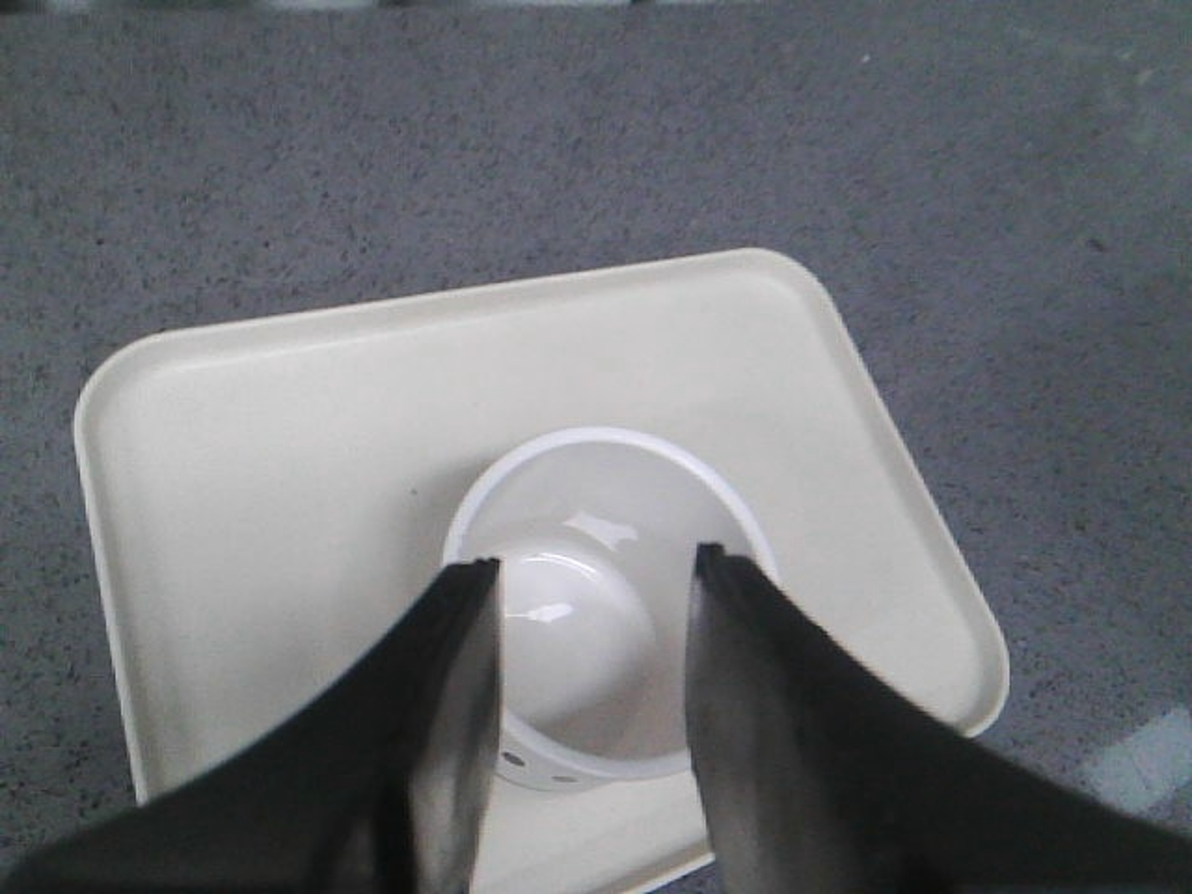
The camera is 304 millimetres above the countertop.
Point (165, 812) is 229 millimetres above the countertop.
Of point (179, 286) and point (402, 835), point (179, 286) is lower.
